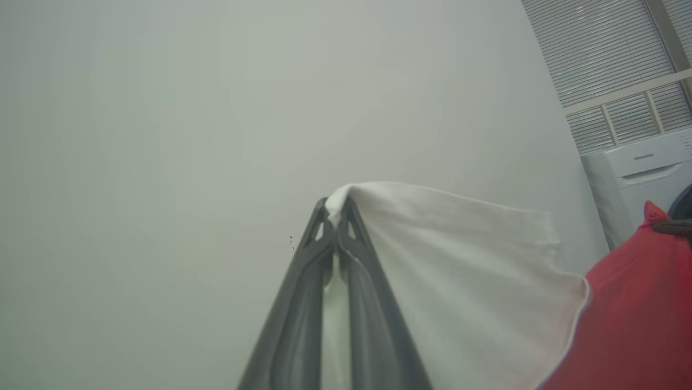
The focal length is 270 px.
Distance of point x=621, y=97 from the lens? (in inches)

39.9 inches

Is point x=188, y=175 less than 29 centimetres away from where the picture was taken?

nope

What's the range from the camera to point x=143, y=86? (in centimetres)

58.6 centimetres

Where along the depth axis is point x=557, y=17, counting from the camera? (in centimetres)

106.6 centimetres

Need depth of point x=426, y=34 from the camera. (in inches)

33.1 inches

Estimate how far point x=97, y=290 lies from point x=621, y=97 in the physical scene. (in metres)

1.752 metres

